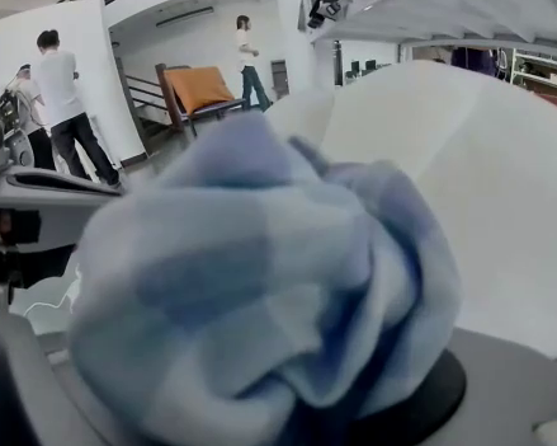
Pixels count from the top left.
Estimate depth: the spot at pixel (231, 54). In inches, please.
The camera sees the spot at pixel (231, 54) at a depth of 115.4 in.
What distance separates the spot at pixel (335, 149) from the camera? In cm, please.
The estimated depth of the spot at pixel (335, 149) from the camera is 28.6 cm.
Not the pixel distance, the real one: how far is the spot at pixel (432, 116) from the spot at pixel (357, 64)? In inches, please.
Taking depth into account, the spot at pixel (432, 116) and the spot at pixel (357, 64) are 210.4 in apart.
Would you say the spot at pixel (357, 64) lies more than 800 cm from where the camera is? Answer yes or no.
No.
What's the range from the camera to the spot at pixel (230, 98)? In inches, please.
The camera is separated from the spot at pixel (230, 98) by 53.3 in.
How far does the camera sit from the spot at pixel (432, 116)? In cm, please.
The spot at pixel (432, 116) appears at a camera distance of 15.9 cm.
